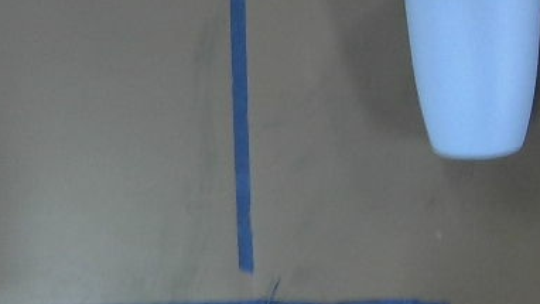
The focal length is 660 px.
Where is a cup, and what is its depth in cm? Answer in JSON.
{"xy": [474, 14], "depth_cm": 35.8}
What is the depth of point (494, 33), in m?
0.360
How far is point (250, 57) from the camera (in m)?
0.423
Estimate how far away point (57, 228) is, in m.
0.431
